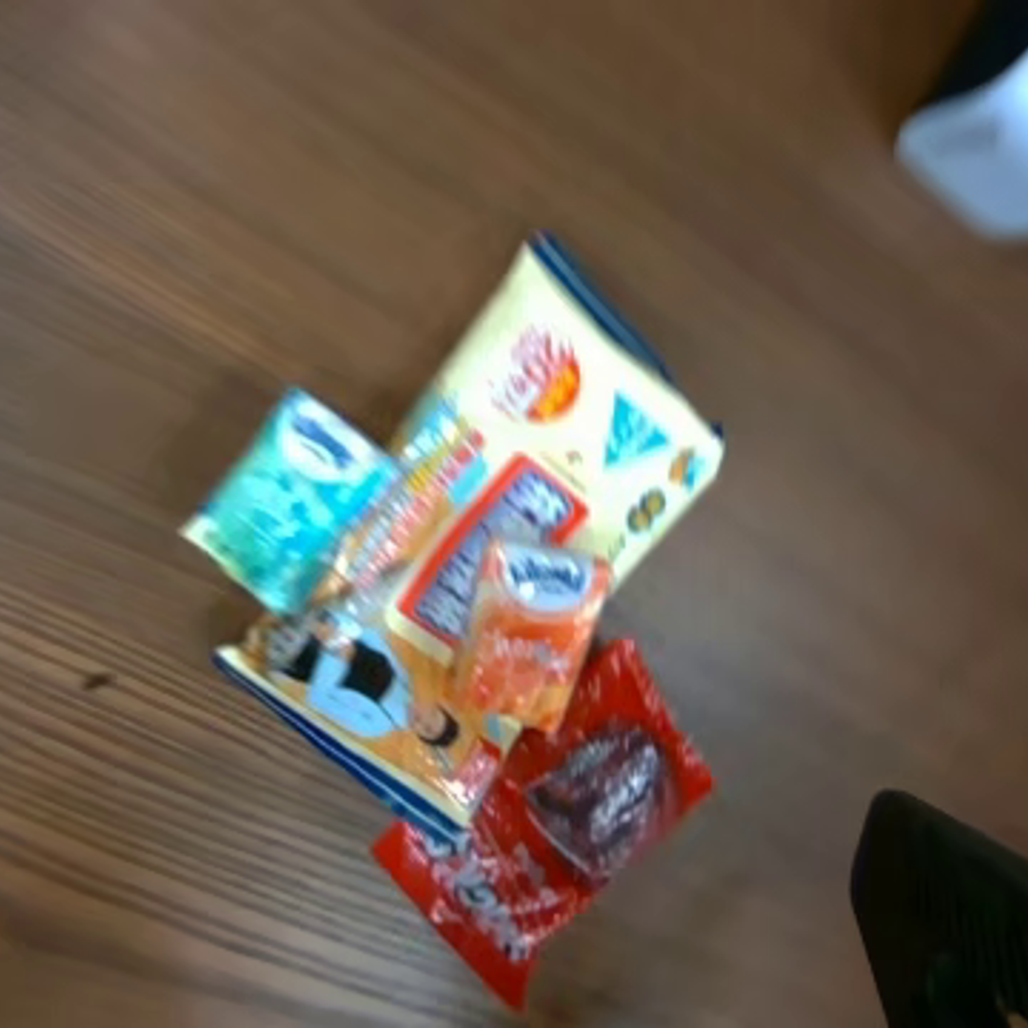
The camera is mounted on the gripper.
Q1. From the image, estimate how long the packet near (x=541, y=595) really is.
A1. ~7.2 centimeters.

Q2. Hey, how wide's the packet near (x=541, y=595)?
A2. ~4.7 centimeters.

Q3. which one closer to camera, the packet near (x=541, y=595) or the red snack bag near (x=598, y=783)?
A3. The packet.

